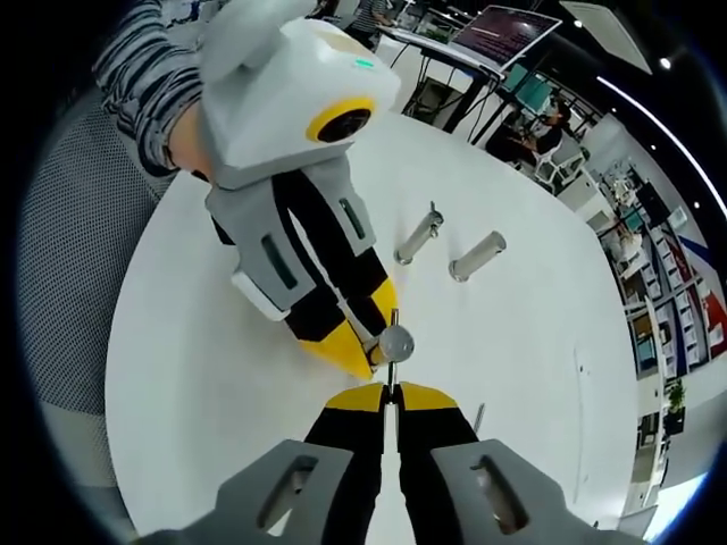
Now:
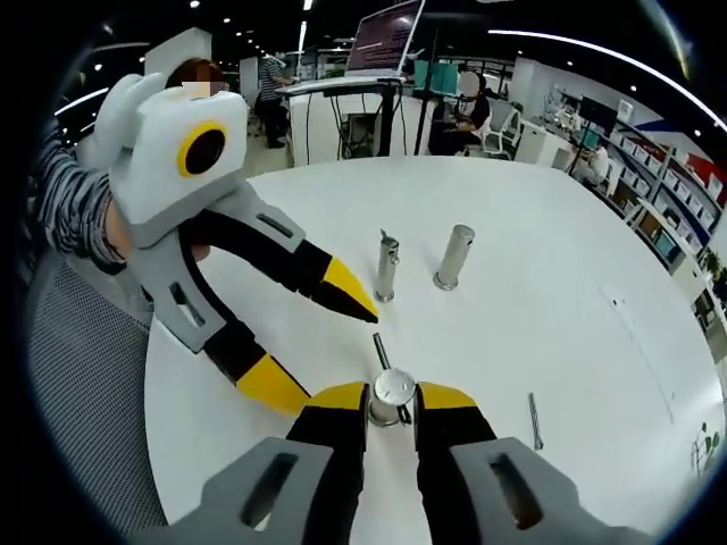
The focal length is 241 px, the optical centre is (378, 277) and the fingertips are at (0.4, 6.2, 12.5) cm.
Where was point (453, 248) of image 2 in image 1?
[481, 249]
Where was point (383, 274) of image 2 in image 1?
[414, 239]
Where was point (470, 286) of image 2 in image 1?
[477, 288]
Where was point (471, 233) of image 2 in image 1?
[503, 244]
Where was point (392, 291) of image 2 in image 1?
[411, 258]
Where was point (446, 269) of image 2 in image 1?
[465, 263]
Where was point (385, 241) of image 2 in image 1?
[433, 213]
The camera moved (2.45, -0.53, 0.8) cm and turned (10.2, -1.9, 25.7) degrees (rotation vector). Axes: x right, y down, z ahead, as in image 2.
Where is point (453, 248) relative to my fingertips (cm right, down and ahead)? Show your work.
Match in image 1: (481, 249)
Lens distortion: too large to triangulate
Estimated depth: about 19.9 cm
Right of the camera: about 6.4 cm
Down from the camera: about -2.5 cm
Offset = (right, down, depth) - fingertips = (6.4, -2.5, 19.9) - (0.4, 6.2, 12.5) = (6.0, -8.7, 7.4) cm
Between the fingers? no
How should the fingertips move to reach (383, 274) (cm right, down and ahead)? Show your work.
Match in image 1: (414, 239)
Lens distortion: small
With the camera's turn undone = (414, 239) rotated by (-10.2, 1.9, -25.7) degrees = (411, 267)
Shift in x = 411 - 383 = 28 px
Pixels from centre = 411 - 378 = 33 px
Depth = (focal length * move right - pixels from centre * move ahead) / shift = (241 * 2.45 - 33 * 0.8) / 28 = (590.45 - 26.4) / 28 = 564.05 / 28 = 20.1 cm
Right of the camera = (x - centre x) * depth / focal length = (383 - 378) * 20.1 / 241 = 0.4 cm
Down from the camera = (y - centre y) * depth / focal length = (274 - 277) * 20.1 / 241 = -0.3 cm
Offset = (right, down, depth) - fingertips = (0.4, -0.3, 20.1) - (0.4, 6.2, 12.5) = (0.0, -6.5, 7.6) cm
Between the fingers? no
